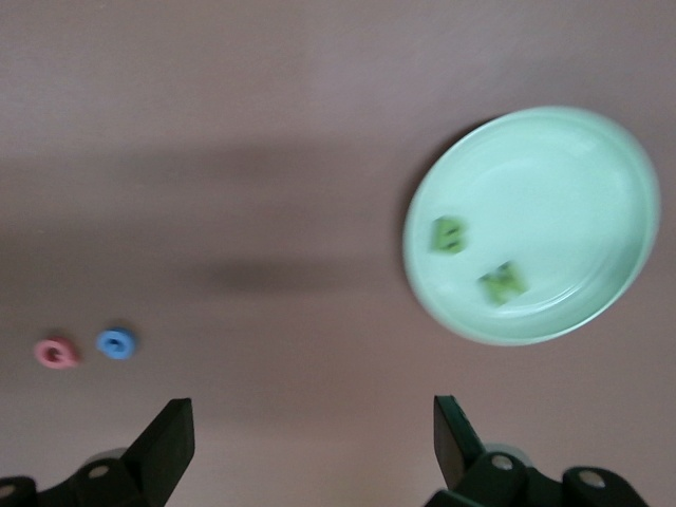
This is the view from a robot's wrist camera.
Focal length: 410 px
the point at (x=306, y=101) z-depth ... 324mm
sensor-to-point at (x=204, y=75) distance ... 319mm
deeper object, the point at (x=481, y=225) vs the point at (x=501, y=484) ... the point at (x=481, y=225)
the point at (x=299, y=250) camera depth ... 366mm
spatial distance the point at (x=501, y=484) to the point at (x=262, y=163) ... 296mm
camera-to-point at (x=262, y=163) distance ... 341mm
viewer distance to the point at (x=29, y=38) ... 313mm
estimated 3D distance, the point at (x=481, y=225) to the point at (x=306, y=101) ... 178mm
